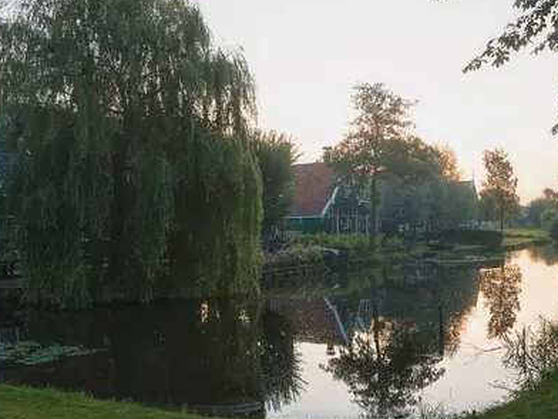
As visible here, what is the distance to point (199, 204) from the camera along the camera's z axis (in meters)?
20.3

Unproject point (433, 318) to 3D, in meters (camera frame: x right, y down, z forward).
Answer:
(4.57, 3.24, 20.44)

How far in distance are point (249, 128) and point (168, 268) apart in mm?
4949

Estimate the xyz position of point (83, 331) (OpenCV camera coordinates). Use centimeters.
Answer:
(-522, 325, 1769)

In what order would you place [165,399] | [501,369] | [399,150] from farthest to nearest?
[399,150] > [501,369] > [165,399]

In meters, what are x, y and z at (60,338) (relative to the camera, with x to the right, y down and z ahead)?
(-5.48, 3.23, 16.58)

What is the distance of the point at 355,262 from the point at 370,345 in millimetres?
25329

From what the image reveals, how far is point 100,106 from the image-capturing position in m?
18.5

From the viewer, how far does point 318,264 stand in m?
37.8

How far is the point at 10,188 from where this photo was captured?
1860 centimetres

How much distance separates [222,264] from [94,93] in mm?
6288

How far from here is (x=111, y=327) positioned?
18443mm

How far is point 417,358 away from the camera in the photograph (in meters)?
14.8

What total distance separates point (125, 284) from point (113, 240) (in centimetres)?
139

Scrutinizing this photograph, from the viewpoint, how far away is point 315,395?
12.1 m

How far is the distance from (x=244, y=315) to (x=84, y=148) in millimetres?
7334

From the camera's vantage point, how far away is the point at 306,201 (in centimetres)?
5419

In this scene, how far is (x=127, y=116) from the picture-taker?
65.3ft

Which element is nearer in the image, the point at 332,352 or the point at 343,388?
the point at 343,388

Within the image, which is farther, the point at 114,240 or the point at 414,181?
the point at 414,181

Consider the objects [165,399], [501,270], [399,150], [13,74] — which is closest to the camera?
[165,399]

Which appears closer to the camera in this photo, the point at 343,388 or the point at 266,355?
the point at 343,388

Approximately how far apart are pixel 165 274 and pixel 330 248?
71.3 ft
